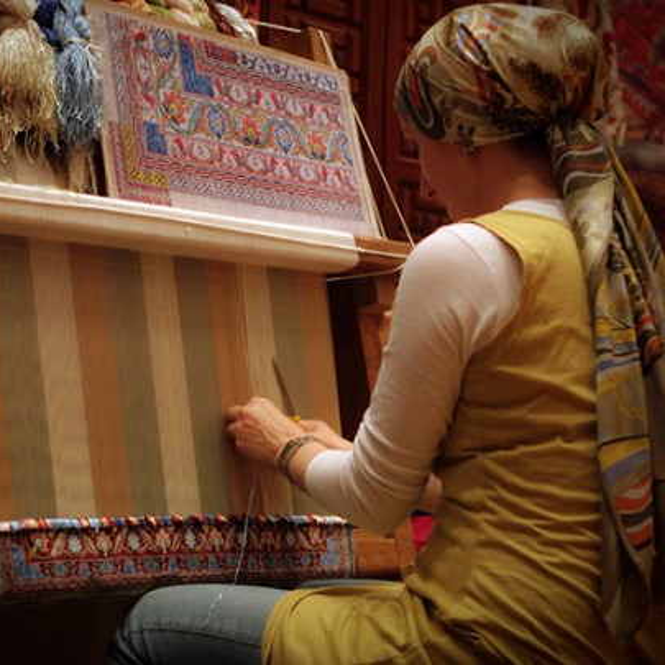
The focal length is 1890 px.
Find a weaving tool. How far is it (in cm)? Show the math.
Pixel: (284, 393)
Edges: (271, 357), (294, 421)
Span in the image = √((294 − 271)² + (421 − 357)²) = 68 px
True span ≈ 11.9 cm
Depth = focal length × true span / span in the image = 1890 × 11.9 / 68 = 330.8 cm
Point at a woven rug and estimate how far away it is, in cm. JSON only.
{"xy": [156, 554], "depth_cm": 303.2}
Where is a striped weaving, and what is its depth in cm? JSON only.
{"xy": [122, 375], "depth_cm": 311.0}
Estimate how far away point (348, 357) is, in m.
3.573
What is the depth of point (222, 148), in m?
3.356
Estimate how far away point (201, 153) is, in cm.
331.5
